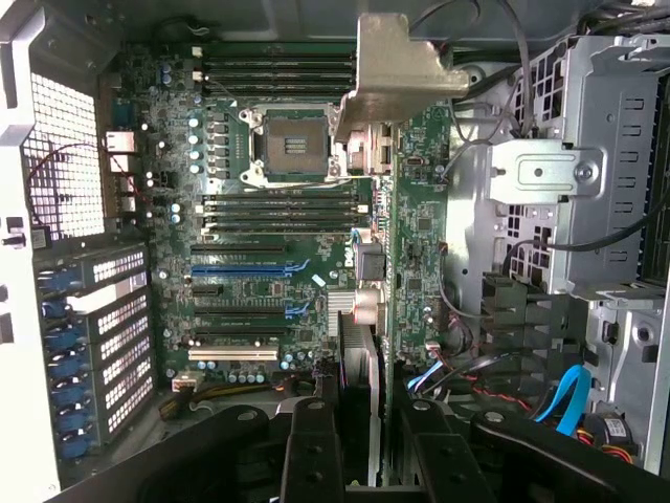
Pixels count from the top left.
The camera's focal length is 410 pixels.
Prompt: Check whether the distance from the camera to pixel column 647, row 367 is below 40 centimeters.
Response: yes

Prompt: what is distance of the silver bracket at column 403, row 68 to the camera
Response: about 8.7 centimeters

Prompt: Is the motherboard at column 263, row 241 or pixel column 360, row 358 the nearer one?
Response: pixel column 360, row 358

